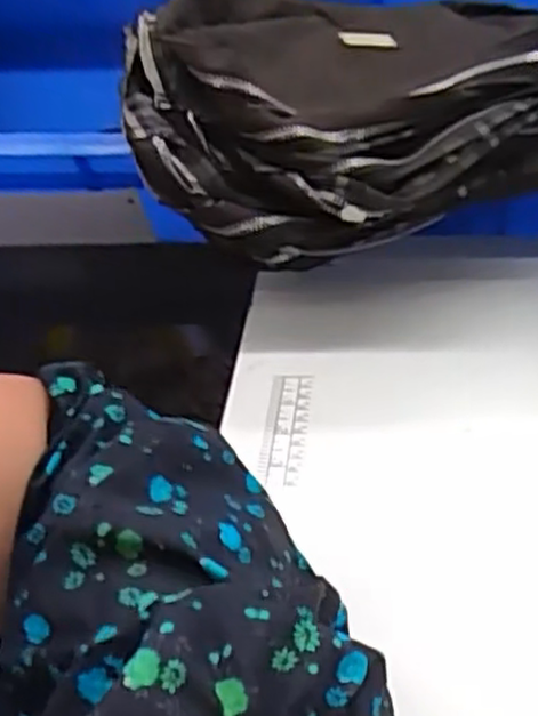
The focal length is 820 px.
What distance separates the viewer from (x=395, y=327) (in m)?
0.506

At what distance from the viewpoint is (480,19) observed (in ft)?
1.906

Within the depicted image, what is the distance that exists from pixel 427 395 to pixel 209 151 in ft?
0.591

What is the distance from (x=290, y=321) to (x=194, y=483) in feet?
0.764

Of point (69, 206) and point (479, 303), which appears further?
point (69, 206)

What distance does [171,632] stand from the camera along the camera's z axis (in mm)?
205

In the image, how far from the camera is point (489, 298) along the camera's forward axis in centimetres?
51.9

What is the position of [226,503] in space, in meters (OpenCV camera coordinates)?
(-0.015, 0.054, 0.299)

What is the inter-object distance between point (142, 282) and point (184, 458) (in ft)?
1.143

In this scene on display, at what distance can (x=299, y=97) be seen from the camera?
48.3 cm

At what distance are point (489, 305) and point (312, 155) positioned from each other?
0.474ft

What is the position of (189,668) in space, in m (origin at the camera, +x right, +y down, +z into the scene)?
(-0.020, 0.077, 0.197)

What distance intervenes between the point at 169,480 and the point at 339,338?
22.6 centimetres

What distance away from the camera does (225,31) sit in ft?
1.714

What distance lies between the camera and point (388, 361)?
47.9 cm

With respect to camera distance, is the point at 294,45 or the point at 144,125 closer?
the point at 144,125

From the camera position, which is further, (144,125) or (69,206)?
(69,206)

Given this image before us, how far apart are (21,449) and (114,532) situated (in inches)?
2.57

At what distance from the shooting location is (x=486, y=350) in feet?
1.562

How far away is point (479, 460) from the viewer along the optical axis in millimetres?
440

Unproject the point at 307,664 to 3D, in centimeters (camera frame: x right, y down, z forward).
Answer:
(1.0, 8.1, 20.7)
